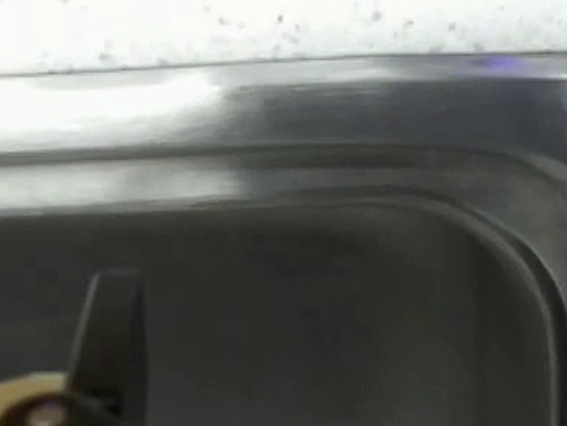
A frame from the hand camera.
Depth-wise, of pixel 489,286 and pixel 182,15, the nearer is pixel 182,15.
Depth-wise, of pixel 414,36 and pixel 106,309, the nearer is pixel 106,309.
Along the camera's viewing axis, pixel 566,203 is 30.4 centimeters out.
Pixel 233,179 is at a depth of 30.3 centimeters.
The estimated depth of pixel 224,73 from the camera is 28.5 centimeters.
